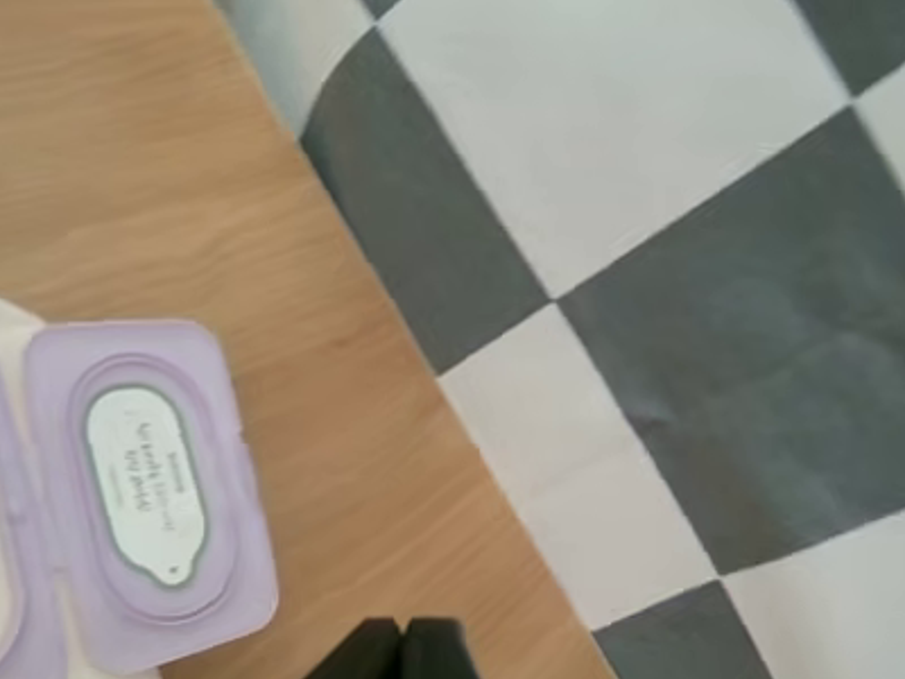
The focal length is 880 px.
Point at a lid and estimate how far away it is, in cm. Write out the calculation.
Pixel: (152, 499)
Edges: (107, 322), (194, 653)
Size in the image = √((194 − 107)² + (653 − 322)²) = 342 px
Physical size ≈ 11.1 cm
Distance from the camera = focal length × physical size ÷ size in the image = 880 × 11.1 ÷ 342 = 28.6 cm
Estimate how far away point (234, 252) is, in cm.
41.4
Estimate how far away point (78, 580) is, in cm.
26.3
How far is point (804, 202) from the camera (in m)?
0.357
